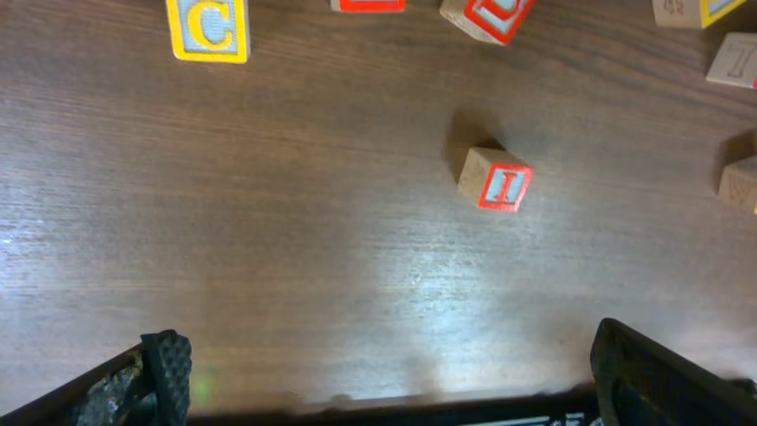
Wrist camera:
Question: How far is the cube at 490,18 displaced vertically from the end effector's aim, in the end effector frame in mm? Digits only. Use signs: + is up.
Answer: 76

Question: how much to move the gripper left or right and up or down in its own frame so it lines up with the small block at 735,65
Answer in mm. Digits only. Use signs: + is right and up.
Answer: 231, 50

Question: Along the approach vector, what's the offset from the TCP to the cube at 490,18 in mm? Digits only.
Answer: 135

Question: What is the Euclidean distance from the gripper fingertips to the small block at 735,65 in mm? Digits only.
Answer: 306

